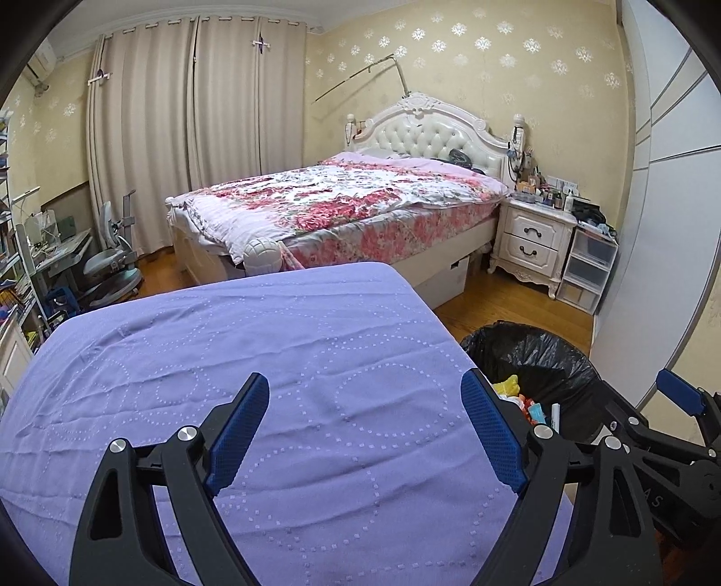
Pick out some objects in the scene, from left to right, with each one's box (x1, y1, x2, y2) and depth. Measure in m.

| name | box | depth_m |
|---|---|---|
| white bed | [169, 93, 513, 287] | 2.078 |
| floral bedspread | [170, 159, 508, 264] | 1.023 |
| beige curtain | [258, 18, 306, 174] | 2.638 |
| floral bedspread | [284, 203, 497, 270] | 0.949 |
| white storage box | [415, 256, 469, 309] | 1.473 |
| black trash bag | [461, 321, 602, 443] | 0.402 |
| white nightstand | [488, 198, 577, 299] | 1.538 |
| yellow plastic wrapper | [493, 375, 520, 397] | 0.409 |
| white storage box | [557, 282, 600, 313] | 1.423 |

